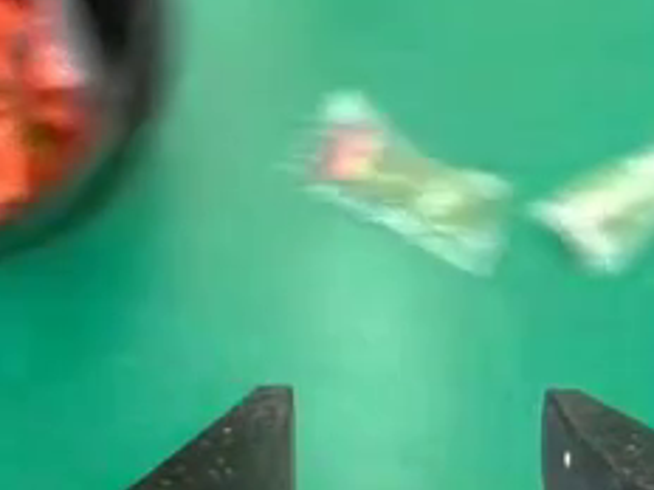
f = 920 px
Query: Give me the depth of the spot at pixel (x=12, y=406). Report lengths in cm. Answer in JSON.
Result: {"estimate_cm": 32}
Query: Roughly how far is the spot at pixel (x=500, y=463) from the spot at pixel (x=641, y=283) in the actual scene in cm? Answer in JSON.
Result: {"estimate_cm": 9}
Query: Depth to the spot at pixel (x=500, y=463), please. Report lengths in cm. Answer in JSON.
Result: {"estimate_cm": 34}
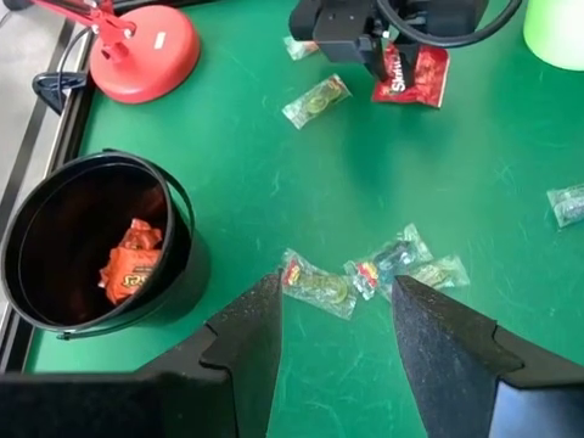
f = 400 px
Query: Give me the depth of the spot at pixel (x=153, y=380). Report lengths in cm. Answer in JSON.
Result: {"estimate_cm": 4}
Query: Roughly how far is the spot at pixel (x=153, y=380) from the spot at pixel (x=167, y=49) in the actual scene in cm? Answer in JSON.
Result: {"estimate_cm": 54}
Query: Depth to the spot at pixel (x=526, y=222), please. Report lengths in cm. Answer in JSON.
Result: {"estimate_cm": 35}
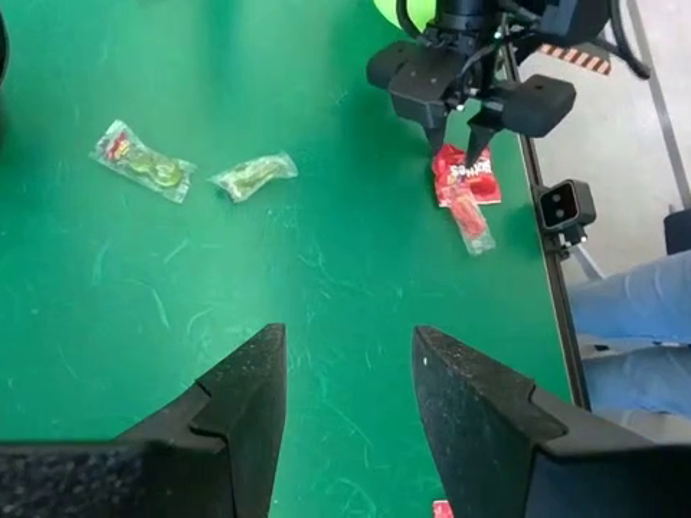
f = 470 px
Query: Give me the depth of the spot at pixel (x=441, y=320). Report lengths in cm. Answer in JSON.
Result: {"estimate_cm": 45}
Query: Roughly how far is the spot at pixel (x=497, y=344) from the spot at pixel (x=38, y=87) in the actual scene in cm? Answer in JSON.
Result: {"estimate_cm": 47}
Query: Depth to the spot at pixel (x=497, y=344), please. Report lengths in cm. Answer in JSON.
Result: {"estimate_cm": 47}
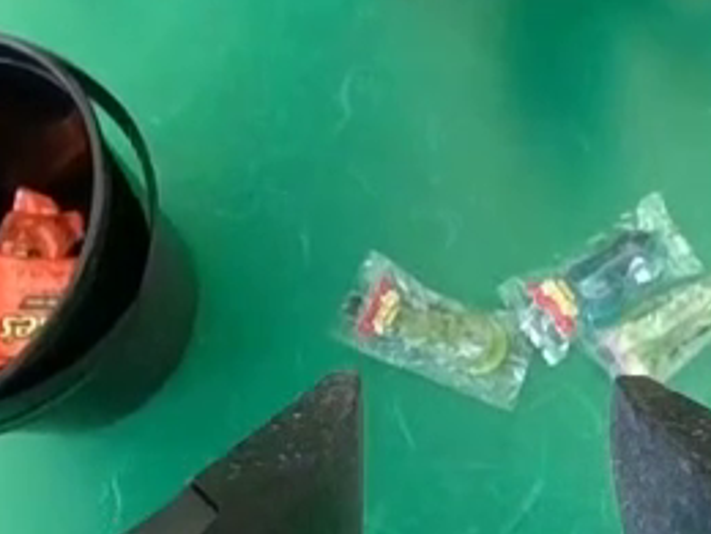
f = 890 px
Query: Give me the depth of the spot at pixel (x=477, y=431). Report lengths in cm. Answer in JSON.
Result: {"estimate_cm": 35}
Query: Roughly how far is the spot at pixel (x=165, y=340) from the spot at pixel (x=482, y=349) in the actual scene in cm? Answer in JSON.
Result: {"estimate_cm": 13}
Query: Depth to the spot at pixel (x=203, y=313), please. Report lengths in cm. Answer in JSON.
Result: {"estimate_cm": 40}
